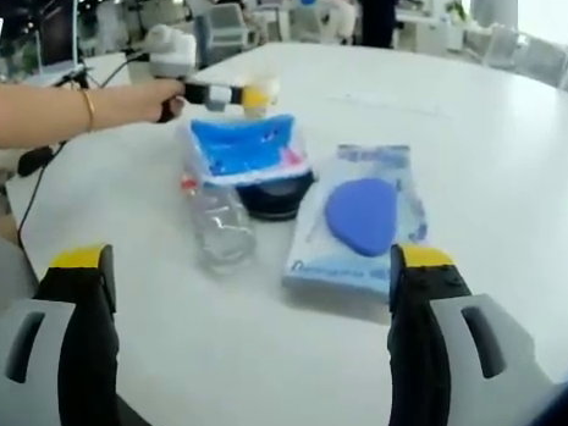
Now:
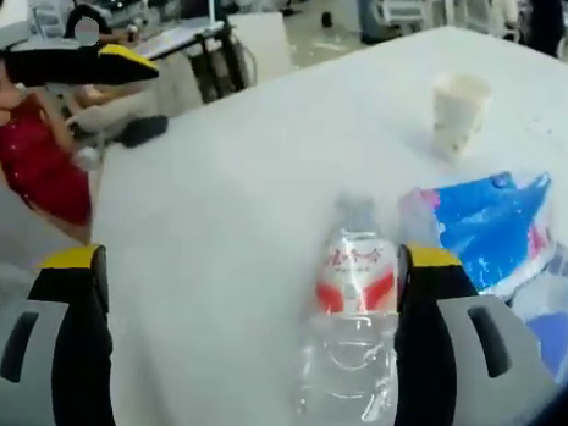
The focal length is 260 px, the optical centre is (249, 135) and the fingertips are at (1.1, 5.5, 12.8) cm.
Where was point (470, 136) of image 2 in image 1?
[267, 108]
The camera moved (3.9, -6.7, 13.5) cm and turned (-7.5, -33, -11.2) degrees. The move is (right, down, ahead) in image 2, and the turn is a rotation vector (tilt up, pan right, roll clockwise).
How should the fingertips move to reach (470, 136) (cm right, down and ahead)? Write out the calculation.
Same point in image 1: (267, 108)
Lens distortion: significant, but it mostly cancels in the depth
Corrected for the turn = (267, 108) rotated by (7.5, 33, 11.2) degrees = (458, 83)
Disparity in y = 83 - 136 = -53 px
Pixels from centre = 83 - 135 = -52 px
Depth = (focal length * move down - pixels from centre * move ahead) / disparity = (260 * (-6.7) - (-52) * 13.5) / (-53) = (-1742 - (-702)) / (-53) = -1040 / (-53) = 19.6 cm
Right of the camera: about 22.8 cm
Down from the camera: about 0.1 cm
From the fingertips = (right, down, depth) - fingertips = (22.8, 0.1, 19.6) - (1.1, 5.5, 12.8) = (21.7, -5.4, 6.8) cm
Between the fingers? no
